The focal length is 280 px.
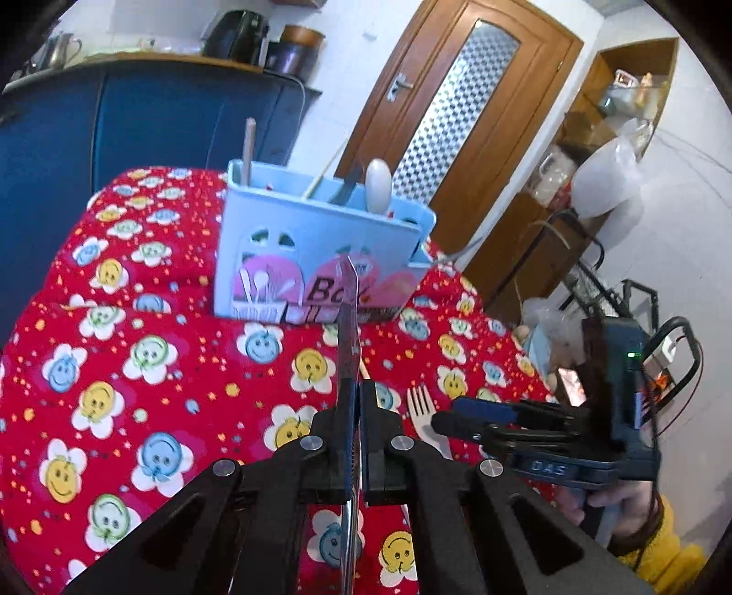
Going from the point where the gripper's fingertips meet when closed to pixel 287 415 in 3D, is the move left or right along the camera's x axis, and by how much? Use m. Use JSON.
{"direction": "left", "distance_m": 0.047}

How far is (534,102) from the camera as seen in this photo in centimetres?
96.3

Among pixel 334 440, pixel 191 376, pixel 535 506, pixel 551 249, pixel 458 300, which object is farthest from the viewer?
pixel 551 249

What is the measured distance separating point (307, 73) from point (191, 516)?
1.64 metres

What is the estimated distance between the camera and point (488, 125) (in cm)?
113.0

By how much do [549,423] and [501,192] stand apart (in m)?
1.51

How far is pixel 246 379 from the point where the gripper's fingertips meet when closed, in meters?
0.09

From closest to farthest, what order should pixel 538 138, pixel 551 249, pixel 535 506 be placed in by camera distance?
pixel 535 506, pixel 551 249, pixel 538 138

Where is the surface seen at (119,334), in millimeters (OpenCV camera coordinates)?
(-173, 15, 149)

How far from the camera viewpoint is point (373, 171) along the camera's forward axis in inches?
8.92

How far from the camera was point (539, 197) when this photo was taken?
1.01m

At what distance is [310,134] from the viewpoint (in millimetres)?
1341

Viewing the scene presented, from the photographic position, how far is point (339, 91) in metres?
1.17

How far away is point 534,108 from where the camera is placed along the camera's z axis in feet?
3.23

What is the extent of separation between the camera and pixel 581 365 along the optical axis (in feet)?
1.61

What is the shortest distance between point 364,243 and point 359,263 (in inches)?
0.69

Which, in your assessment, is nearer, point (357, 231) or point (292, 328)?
point (357, 231)

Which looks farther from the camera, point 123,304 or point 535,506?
point 123,304

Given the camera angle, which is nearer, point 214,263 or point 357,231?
point 357,231

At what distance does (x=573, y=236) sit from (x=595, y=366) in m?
0.77

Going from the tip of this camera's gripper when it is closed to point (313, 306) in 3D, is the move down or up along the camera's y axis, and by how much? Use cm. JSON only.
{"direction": "up", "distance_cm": 4.1}

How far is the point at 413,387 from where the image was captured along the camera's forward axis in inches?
9.18

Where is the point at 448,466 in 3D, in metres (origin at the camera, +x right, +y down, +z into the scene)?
(0.026, 0.044, 0.070)

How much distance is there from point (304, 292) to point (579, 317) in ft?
2.19

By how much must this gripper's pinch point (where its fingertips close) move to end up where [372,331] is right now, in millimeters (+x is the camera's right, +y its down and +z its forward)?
(12, -18, 135)

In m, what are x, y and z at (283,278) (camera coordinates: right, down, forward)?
(-0.054, -0.025, 0.196)

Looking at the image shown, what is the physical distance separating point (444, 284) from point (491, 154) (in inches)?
50.41
